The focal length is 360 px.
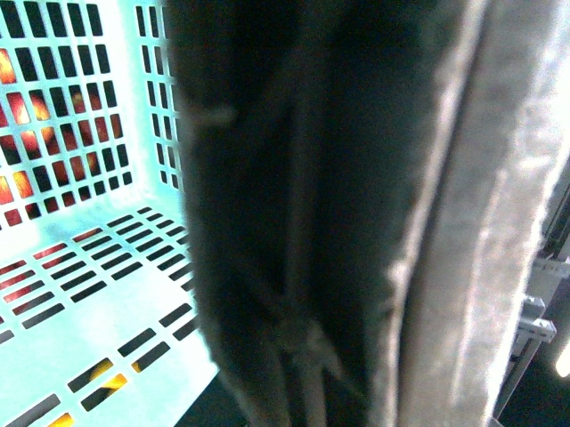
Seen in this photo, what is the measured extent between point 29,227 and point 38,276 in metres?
0.045

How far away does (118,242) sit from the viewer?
287mm

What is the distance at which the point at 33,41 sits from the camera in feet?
0.775

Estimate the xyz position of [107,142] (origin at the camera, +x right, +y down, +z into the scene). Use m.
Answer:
(-0.148, -0.063, 0.295)

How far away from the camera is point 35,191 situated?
0.267 m

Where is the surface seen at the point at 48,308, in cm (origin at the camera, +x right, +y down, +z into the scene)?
(-15.1, 5.7, 22.5)

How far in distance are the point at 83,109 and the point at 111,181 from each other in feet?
0.213

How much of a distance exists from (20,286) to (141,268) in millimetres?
78

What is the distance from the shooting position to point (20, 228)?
265 millimetres

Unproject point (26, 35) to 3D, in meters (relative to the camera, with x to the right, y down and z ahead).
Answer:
(-0.171, -0.121, 0.233)

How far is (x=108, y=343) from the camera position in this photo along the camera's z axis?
0.667ft

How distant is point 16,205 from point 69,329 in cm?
11.4

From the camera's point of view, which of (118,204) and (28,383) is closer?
(28,383)

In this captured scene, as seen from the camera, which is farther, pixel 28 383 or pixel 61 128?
pixel 61 128

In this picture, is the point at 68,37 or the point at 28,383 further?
the point at 68,37

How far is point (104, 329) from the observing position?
21.2 cm

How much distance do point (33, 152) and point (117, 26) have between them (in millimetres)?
114

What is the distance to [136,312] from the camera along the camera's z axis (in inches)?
8.82

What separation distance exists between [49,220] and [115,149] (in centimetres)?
7.7

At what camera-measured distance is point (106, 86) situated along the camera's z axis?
0.281 metres

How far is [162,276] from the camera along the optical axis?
0.831 ft
